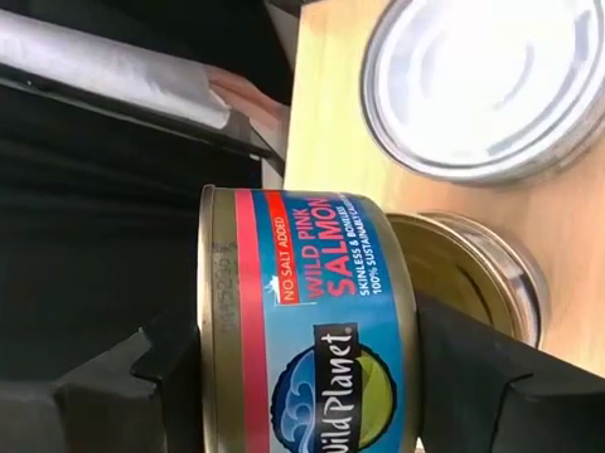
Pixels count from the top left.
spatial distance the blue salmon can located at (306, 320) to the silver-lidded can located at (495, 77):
11.8 centimeters
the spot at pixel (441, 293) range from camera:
13.8 centimeters
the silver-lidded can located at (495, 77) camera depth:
14.6 centimeters
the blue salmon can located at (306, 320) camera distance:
7.6 centimeters
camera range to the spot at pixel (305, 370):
7.5 centimeters
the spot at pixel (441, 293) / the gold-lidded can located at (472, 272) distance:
1.2 centimeters
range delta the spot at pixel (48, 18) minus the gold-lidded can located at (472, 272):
70.9 centimeters
